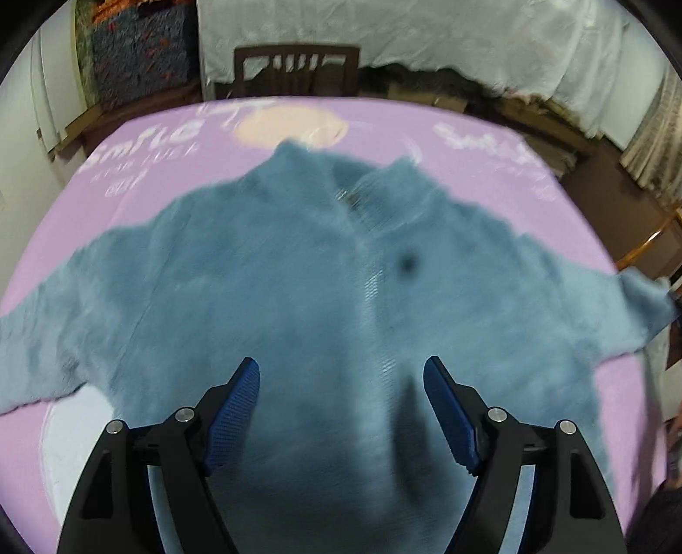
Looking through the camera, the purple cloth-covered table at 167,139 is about 0.30 meters away.
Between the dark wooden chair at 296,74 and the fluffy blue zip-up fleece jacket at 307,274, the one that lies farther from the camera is the dark wooden chair.
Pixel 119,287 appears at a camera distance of 0.14 meters.
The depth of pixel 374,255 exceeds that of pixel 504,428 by 0.12 meters.
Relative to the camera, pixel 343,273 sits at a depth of 0.17 meters.
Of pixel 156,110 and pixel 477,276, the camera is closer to pixel 477,276.
